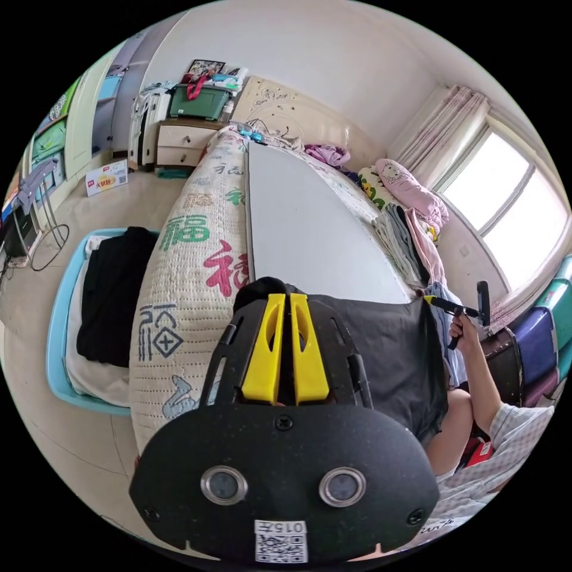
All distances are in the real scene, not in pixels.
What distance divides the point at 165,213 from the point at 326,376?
4.252ft

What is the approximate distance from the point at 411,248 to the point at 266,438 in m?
0.81

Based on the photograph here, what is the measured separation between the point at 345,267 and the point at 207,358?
0.33 m

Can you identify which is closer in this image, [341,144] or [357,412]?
[357,412]

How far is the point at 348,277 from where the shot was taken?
0.36 meters

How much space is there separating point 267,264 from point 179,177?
1.54 meters

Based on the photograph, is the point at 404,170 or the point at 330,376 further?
the point at 404,170

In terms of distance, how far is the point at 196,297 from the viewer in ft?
0.67

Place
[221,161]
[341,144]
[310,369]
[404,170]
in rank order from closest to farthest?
[310,369] → [221,161] → [404,170] → [341,144]

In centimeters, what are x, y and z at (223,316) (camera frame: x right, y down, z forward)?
(-8.4, 3.3, 20.6)

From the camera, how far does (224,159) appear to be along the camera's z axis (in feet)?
1.77

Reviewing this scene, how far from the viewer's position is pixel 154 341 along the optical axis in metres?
0.15

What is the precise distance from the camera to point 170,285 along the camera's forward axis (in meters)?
0.20

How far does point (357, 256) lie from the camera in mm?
440

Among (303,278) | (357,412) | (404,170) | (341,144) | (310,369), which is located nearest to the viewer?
(357,412)

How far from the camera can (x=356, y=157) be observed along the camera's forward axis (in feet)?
5.30

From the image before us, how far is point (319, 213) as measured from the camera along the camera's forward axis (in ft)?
1.64

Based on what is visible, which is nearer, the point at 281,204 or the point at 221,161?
the point at 281,204

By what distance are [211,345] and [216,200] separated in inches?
13.62

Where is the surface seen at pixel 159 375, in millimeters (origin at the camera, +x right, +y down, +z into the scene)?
(-141, 92, 136)

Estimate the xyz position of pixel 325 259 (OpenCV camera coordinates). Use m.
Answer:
(0.083, -0.069, 0.359)

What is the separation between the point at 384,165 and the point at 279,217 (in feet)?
5.32

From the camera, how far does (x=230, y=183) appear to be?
43.2cm
